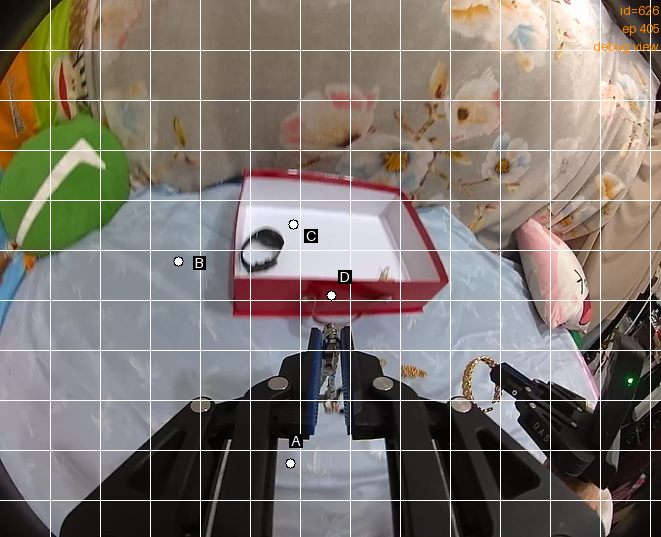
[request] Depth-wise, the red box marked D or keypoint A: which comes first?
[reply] keypoint A
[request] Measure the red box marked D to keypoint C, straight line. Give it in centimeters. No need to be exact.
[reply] about 20 centimetres
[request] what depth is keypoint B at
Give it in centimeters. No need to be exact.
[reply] about 38 centimetres
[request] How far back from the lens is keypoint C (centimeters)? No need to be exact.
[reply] about 49 centimetres
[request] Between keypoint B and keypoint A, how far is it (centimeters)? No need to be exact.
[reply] about 36 centimetres
